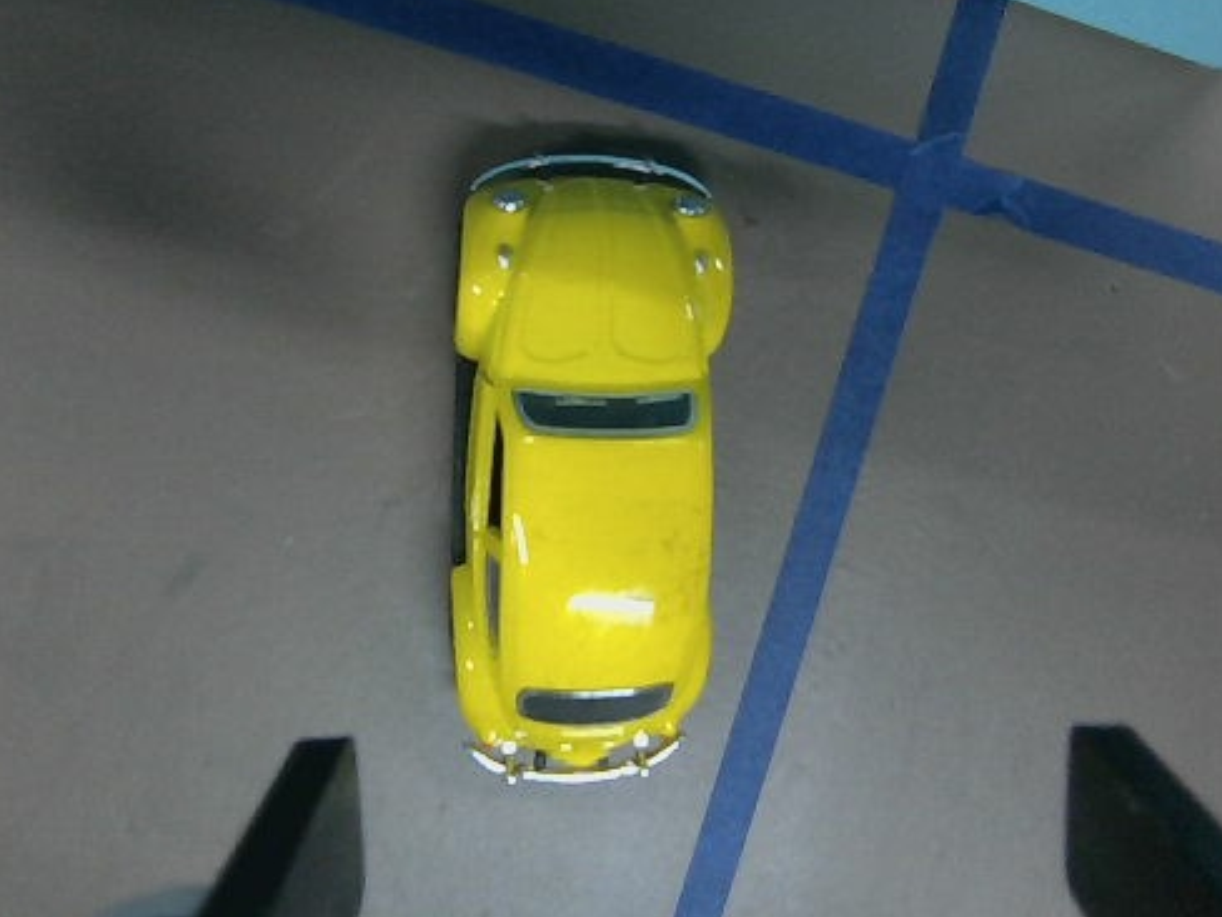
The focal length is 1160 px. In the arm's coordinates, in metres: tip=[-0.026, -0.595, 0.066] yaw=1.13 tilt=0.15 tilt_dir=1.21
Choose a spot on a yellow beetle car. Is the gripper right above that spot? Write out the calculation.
Yellow beetle car: pixel (594, 261)
Spot straight below the gripper: (663, 673)
Error right in the image ≈ -0.010 m
Error up in the image ≈ 0.068 m
Image right, in the arm's axes = (cos(yaw), sin(yaw)) = (cos(1.13), sin(1.13)) = (0.427, 0.904)
Image up, in the arm's axes = (-sin(yaw), cos(yaw)) = (-0.904, 0.427)
Move = error right × image right + error up × image up = -0.010 × (0.427, 0.904) + 0.068 × (-0.904, 0.427) = (-0.066, 0.020) m
Target = tip + move = (-0.026, -0.595) + (-0.066, 0.020) = (-0.092, -0.575) m
Length of the move = √((-0.066)² + 0.020²) = 0.069 m
Lined up (within 0.02 m)? 0.069 ≥ 0.02, so no
